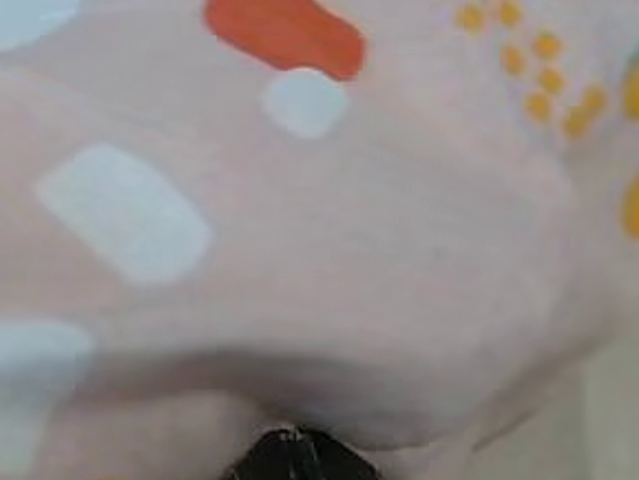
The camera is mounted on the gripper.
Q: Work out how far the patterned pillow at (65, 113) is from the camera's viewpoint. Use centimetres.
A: Roughly 9.2 cm
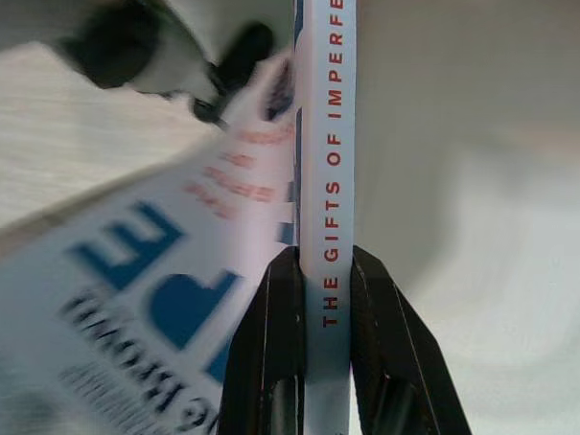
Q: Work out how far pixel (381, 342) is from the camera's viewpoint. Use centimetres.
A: Roughly 6.9 cm
